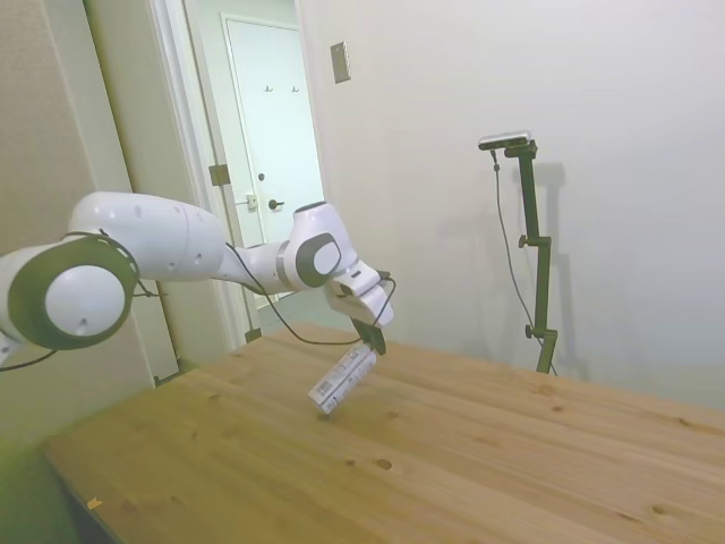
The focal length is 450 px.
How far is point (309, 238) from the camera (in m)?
0.762
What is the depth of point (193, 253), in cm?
56.5
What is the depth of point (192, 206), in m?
0.579
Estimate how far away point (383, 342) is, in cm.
93.8
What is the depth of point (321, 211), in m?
0.800
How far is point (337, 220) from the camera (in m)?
0.825
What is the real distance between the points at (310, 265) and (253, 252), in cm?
13.0
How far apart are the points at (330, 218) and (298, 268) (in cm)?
12.6
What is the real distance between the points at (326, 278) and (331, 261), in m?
0.031
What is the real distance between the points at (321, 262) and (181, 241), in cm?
25.2
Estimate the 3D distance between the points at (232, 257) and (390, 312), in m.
0.301
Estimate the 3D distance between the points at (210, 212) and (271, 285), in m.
0.218
